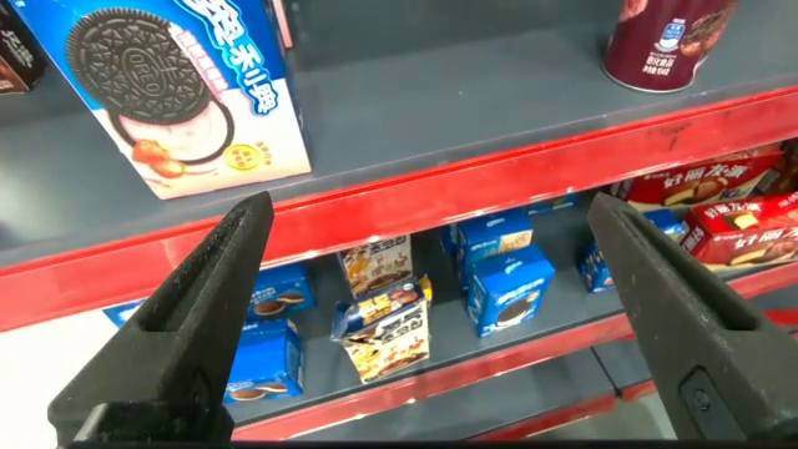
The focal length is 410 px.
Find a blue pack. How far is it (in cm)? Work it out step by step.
Location: (511, 278)
Edges: (468, 303), (553, 271)
Size in the image = √((553 - 468)² + (303 - 271)²) = 91 px
Real size ≈ 12.3 cm
Distance = focal length · real size / size in the image = 410 · 12.3 / 91 = 55.4 cm
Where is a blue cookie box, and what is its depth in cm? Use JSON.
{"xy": [483, 230], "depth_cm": 55.5}
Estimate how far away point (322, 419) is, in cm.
55.8
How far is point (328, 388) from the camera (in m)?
0.558
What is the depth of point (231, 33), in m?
0.180
